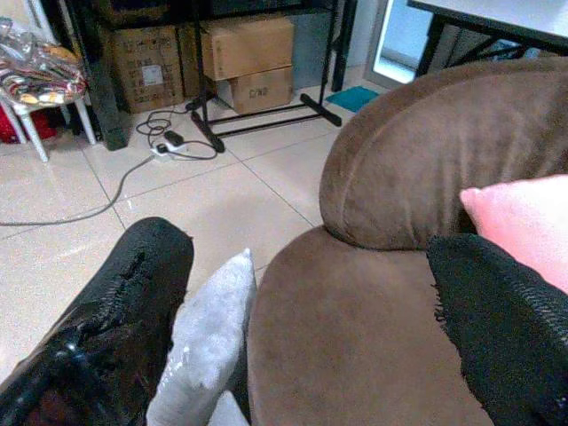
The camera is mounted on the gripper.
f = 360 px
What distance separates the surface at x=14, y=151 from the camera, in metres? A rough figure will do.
Estimated at 1.53 m.

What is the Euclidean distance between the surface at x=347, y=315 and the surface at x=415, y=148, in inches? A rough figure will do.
Somewhere around 12 in.

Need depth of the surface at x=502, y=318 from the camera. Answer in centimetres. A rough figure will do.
Close to 7 cm.

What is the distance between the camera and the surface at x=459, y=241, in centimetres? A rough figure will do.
Looks like 9 cm.

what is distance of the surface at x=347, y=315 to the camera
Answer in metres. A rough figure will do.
Around 0.55 m.

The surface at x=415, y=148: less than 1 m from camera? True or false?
true

